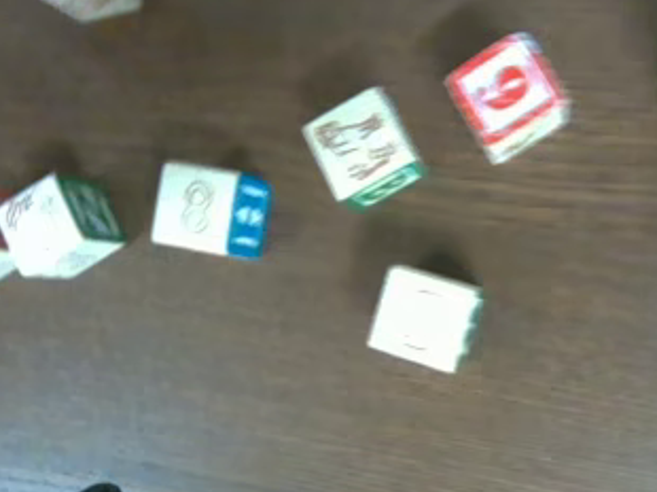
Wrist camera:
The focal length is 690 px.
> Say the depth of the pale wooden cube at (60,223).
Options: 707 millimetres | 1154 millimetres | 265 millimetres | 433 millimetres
265 millimetres
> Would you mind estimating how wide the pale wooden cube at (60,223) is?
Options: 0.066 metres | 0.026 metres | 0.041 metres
0.041 metres
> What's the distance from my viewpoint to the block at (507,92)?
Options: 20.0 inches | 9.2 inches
9.2 inches
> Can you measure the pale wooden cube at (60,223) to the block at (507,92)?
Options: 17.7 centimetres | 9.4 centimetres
17.7 centimetres
